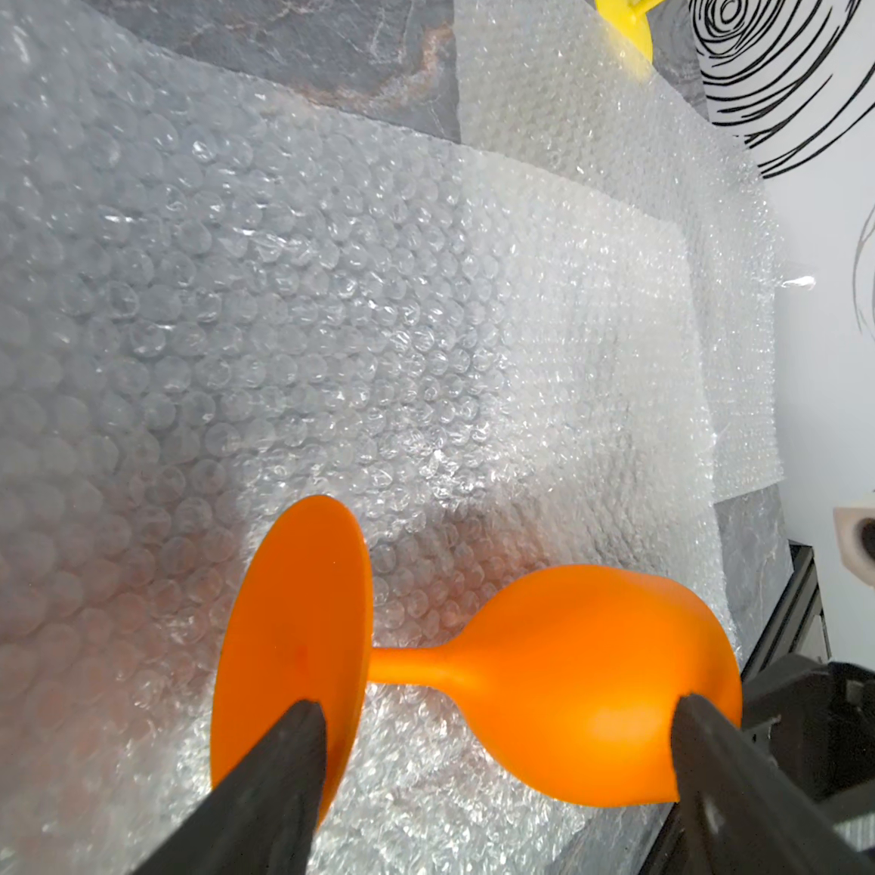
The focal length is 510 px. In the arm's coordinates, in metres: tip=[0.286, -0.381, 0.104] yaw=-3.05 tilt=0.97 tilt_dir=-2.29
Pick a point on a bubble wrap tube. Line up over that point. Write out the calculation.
Bubble wrap tube: at (195, 300)
Spot straight below the gripper: (291, 630)
Gap right in the image ≈ -0.032 m
Gap up in the image ≈ 0.088 m
Image right, in the arm's axes = (cos(yaw), sin(yaw)) = (cos(-3.05), sin(-3.05)) = (-0.996, -0.091)
Image up, in the arm's axes = (-sin(yaw), cos(yaw)) = (0.091, -0.996)
Move = gap right × image right + gap up × image up = -0.032 × (-0.996, -0.091) + 0.088 × (0.091, -0.996) = (0.040, -0.085) m
Target = tip + move = (0.286, -0.381) + (0.040, -0.085) = (0.326, -0.466) m
Distance to move = √(0.040² + (-0.085)²) = 0.094 m
Lined up before moving (within 0.02 m)? 0.094 ≥ 0.02, so no
